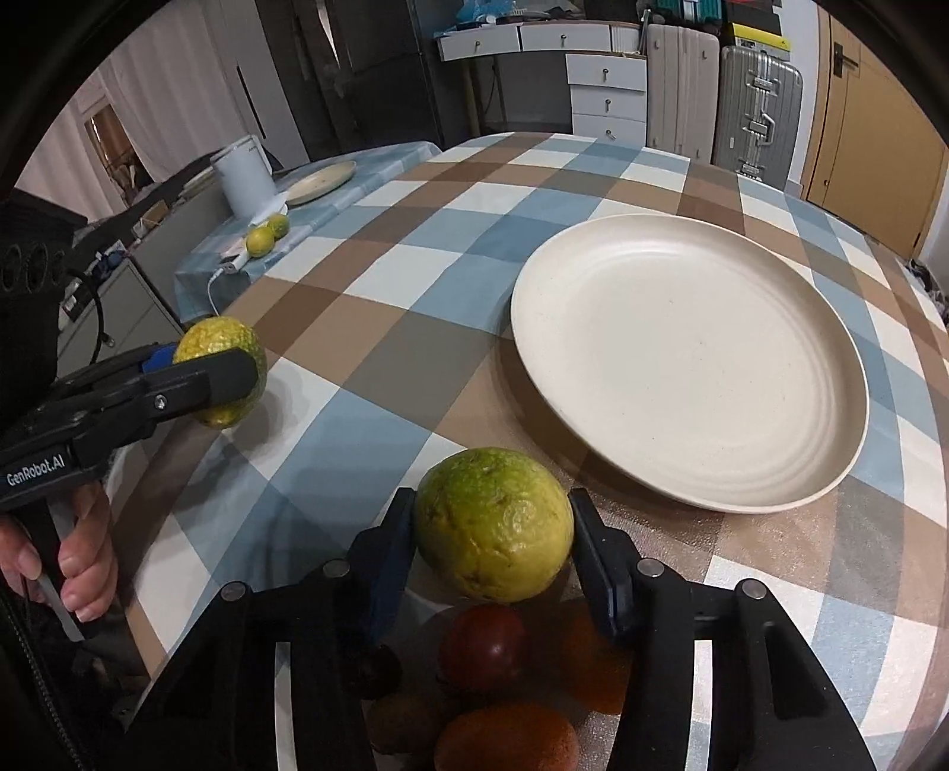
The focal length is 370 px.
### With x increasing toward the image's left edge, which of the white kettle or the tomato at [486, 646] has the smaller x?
the tomato

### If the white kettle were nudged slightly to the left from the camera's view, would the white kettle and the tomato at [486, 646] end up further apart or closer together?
further apart

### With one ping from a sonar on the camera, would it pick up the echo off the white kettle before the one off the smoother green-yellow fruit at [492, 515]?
no

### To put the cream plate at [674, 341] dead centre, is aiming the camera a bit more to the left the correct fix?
no

